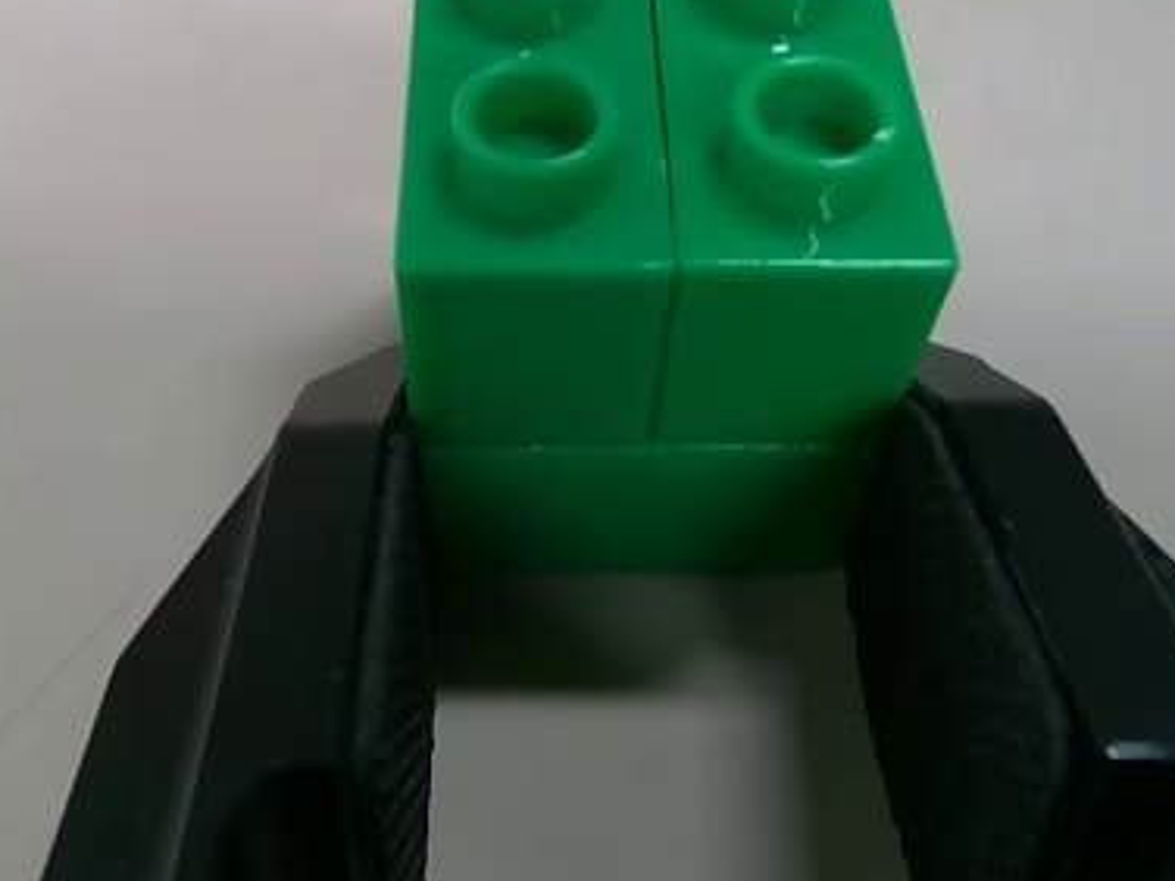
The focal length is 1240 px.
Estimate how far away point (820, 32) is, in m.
0.086
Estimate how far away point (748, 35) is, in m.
0.085
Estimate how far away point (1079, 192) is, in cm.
10.9
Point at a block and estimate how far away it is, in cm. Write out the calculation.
Position in the image: (807, 198)
Edges: (669, 167), (932, 163)
Size in the image = √((932 − 669)² + (167 − 163)²) = 263 px
Physical size ≈ 1.7 cm
Depth = focal length × physical size / size in the image = 1240 × 1.7 / 263 = 8.0 cm
